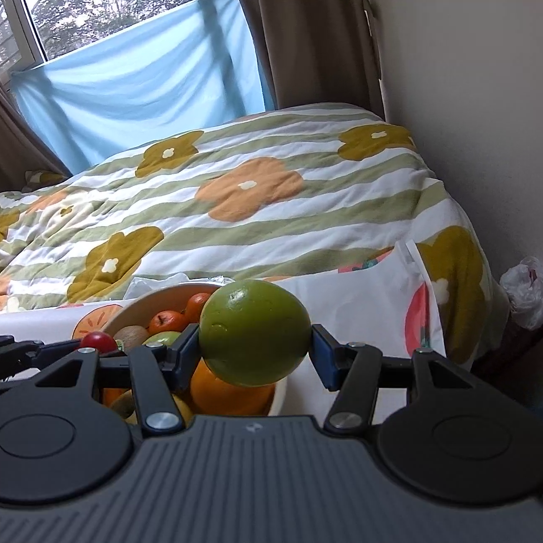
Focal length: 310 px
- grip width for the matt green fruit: 1.8 inches.
